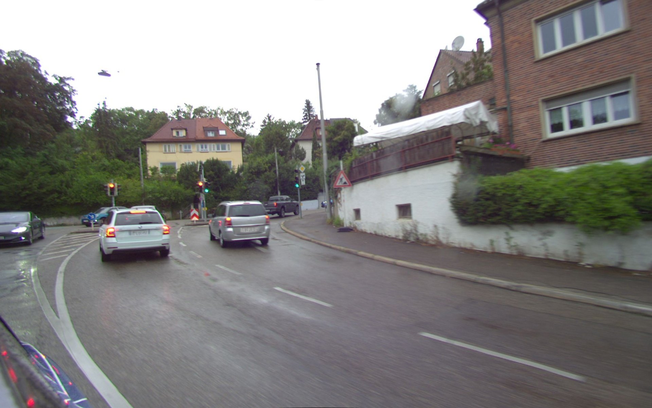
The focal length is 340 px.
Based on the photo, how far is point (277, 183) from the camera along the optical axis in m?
48.9

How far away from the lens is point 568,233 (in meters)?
7.39

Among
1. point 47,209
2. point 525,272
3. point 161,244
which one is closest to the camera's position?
point 525,272

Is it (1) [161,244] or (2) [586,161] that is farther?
(2) [586,161]

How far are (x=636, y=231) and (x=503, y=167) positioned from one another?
526 centimetres

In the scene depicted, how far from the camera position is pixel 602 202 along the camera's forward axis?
21.2 feet

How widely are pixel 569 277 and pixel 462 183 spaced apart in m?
3.32

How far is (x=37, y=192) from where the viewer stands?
37.6 meters

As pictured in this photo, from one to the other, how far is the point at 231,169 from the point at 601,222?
55.0 meters

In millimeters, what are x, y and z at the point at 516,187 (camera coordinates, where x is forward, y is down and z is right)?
(7990, -352, 4619)

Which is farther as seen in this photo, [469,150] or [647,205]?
[469,150]

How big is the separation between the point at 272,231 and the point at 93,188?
125 feet

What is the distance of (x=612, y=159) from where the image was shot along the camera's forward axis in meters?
10.8

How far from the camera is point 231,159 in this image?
2257 inches

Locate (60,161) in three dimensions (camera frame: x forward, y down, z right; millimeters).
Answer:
(46119, -5427, -35394)

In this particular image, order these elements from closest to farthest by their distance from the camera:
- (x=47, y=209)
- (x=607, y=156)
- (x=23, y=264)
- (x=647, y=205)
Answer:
(x=647, y=205), (x=23, y=264), (x=607, y=156), (x=47, y=209)

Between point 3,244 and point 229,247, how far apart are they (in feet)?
34.3

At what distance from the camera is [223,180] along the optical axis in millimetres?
47326

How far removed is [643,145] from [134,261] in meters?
15.2

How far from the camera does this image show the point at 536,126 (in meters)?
12.3

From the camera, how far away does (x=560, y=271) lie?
712 cm

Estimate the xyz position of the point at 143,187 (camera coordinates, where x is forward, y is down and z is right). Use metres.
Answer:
(42.83, -1.83, -22.42)

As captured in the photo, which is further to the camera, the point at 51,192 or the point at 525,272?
the point at 51,192
